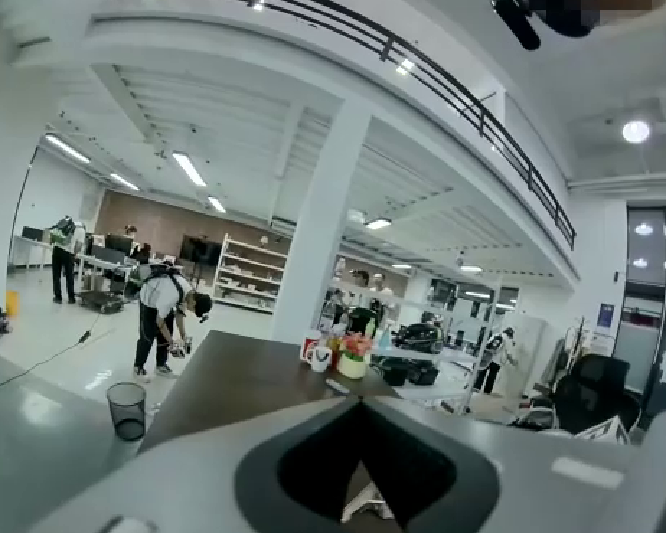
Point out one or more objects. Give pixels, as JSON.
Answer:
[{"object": "clip", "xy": [368, 503]}]

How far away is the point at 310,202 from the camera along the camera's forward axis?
1.246 m

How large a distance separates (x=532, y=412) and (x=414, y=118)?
1910mm

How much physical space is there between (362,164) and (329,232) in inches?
57.99

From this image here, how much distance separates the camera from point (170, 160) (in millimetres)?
3078

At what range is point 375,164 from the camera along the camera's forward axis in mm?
2270

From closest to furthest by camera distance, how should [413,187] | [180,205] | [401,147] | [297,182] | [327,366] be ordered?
[327,366] → [401,147] → [413,187] → [297,182] → [180,205]

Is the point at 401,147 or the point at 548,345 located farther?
the point at 548,345

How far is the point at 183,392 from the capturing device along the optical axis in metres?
0.451

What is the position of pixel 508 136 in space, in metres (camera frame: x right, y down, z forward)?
(2.106, -1.723, 2.070)

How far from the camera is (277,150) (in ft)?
8.175

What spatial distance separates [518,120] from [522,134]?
0.792 ft

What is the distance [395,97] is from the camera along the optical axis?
1.334 meters

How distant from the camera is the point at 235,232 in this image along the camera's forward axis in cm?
478.2

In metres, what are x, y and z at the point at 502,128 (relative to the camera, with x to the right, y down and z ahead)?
(1.969, -1.755, 2.013)

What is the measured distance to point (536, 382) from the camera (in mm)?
2921

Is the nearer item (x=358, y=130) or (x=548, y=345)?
(x=358, y=130)

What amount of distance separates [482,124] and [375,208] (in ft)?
6.249
